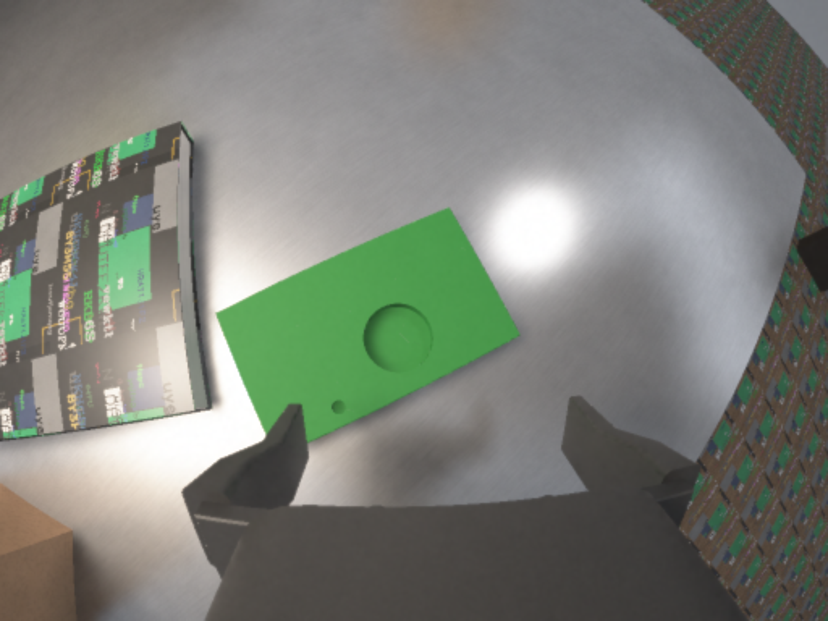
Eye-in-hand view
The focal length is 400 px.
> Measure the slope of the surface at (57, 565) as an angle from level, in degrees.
About 90 degrees.
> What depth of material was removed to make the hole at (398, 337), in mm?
About 7mm.
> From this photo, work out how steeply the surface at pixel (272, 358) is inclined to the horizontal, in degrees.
About 0 degrees.
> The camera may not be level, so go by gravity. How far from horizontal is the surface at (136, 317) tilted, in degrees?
About 0 degrees.
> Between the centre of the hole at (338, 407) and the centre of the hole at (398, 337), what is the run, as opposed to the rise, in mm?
About 41mm.
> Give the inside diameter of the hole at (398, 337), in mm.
About 31mm.
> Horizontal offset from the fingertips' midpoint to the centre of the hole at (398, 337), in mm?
About 41mm.
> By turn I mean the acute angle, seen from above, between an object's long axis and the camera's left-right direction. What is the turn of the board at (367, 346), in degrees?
About 27 degrees.
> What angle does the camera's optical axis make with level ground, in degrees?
About 76 degrees.
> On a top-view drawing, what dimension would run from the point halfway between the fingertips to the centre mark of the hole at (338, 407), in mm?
About 38mm.
